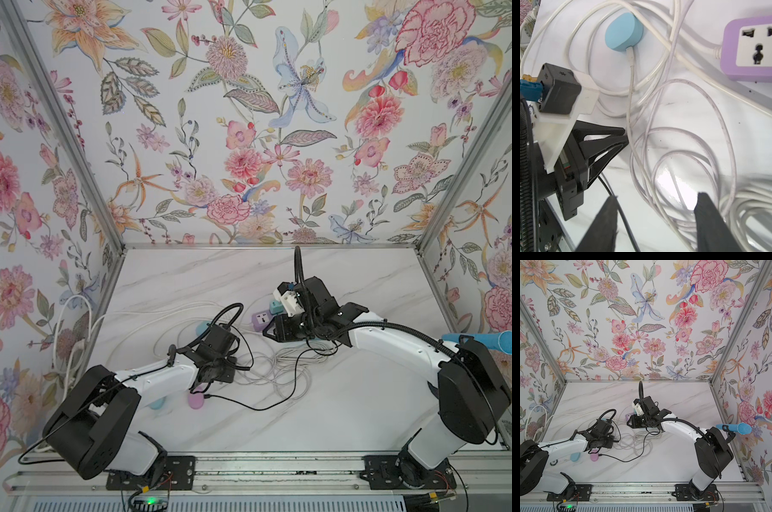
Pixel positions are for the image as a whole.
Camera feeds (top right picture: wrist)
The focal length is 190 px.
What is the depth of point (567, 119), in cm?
15.9
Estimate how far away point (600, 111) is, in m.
0.312
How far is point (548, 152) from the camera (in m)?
0.173
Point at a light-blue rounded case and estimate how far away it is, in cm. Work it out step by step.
Pixel: (624, 31)
Edges: (608, 47), (638, 20)
Apparent size = √((638 − 608)² + (47 − 20)²) = 40 px
Actual size ≈ 5.7 cm
Depth = focal length × actual size / apparent size = 190 × 5.7 / 40 = 27.1 cm
